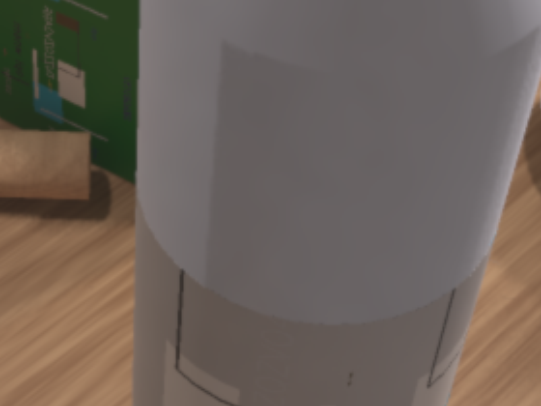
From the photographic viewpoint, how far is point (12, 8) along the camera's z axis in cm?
54.4

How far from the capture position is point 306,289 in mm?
338

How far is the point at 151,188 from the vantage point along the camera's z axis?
351 millimetres

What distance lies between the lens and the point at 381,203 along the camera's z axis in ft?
1.042

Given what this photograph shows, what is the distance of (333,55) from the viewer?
288 millimetres
